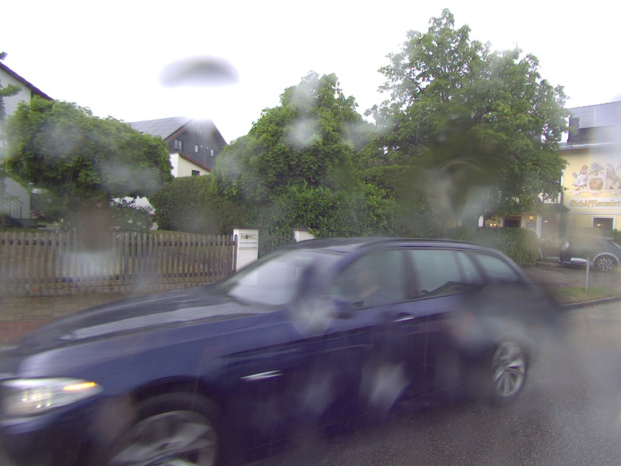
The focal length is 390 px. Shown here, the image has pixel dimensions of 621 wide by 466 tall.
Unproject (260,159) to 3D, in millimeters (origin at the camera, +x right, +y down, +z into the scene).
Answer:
(-1208, -1709, 9468)

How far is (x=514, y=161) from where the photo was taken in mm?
13342

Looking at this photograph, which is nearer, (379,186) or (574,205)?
(379,186)

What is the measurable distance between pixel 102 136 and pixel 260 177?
441 centimetres

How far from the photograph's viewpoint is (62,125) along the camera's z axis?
9821 mm

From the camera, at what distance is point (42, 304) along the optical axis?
683cm

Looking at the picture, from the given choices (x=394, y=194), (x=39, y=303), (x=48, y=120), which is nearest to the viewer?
(x=39, y=303)

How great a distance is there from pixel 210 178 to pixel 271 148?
2407 millimetres

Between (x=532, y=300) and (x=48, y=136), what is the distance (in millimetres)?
11025

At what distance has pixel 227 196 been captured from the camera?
36.1 ft

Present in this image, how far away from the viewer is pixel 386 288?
13.0 feet

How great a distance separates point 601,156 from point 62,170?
28.0 metres

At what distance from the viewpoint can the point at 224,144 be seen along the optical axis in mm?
10239

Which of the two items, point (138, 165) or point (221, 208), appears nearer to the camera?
point (138, 165)

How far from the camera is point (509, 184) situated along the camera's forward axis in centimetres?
1564

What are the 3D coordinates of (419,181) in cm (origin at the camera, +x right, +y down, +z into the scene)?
(333, -151, 1165)

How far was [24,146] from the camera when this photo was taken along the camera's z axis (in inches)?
391

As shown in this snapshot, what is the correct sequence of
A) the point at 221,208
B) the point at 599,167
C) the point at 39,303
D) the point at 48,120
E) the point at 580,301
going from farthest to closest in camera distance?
the point at 599,167
the point at 221,208
the point at 48,120
the point at 580,301
the point at 39,303

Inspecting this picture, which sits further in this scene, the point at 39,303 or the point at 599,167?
the point at 599,167

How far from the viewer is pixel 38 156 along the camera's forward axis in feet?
34.0

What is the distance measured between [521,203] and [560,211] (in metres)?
14.3

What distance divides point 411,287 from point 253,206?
23.9ft

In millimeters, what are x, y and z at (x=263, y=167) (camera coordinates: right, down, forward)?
(-1157, -1535, 9534)
